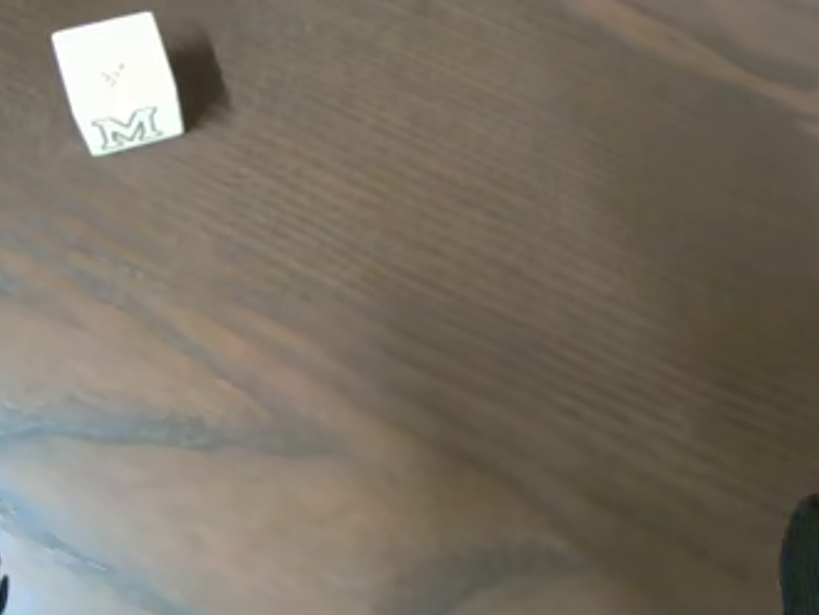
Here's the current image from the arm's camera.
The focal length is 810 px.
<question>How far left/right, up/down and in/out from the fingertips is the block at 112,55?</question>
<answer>8.0 centimetres left; 2.9 centimetres up; 17.1 centimetres forward.</answer>
